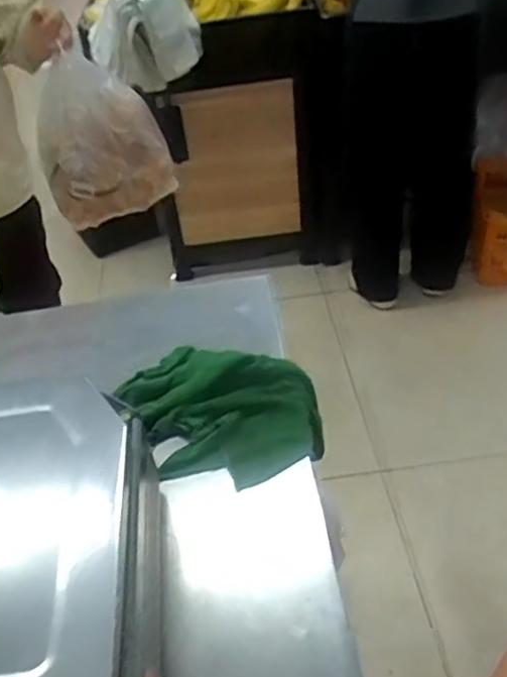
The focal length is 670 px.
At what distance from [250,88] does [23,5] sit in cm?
60.8

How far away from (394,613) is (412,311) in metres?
1.047

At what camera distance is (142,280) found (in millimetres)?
2324

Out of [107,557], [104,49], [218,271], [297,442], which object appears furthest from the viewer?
[218,271]

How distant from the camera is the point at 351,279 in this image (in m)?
2.125

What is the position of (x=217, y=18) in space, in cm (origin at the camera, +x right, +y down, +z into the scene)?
(-8.0, -69.9, 150.4)

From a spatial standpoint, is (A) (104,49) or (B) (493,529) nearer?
(A) (104,49)

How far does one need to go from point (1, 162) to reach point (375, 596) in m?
1.105

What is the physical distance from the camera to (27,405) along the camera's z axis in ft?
2.163

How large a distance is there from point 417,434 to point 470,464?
0.308m

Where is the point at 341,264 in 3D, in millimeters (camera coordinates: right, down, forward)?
(279, -232, 2141)

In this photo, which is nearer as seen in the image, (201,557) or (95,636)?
(95,636)

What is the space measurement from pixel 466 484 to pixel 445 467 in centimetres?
6.9

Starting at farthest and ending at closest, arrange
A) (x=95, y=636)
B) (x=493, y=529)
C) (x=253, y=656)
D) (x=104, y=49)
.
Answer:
(x=493, y=529), (x=104, y=49), (x=253, y=656), (x=95, y=636)

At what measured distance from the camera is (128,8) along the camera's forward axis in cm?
135.6

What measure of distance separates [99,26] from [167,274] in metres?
0.961

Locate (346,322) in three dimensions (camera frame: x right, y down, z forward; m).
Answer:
(0.288, -0.048, 2.077)

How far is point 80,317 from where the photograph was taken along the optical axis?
102.8cm

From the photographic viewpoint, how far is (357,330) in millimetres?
2075

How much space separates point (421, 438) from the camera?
2064 mm

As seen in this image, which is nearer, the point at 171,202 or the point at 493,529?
the point at 493,529

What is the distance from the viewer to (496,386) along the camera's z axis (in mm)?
1934

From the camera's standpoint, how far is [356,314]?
6.846 feet
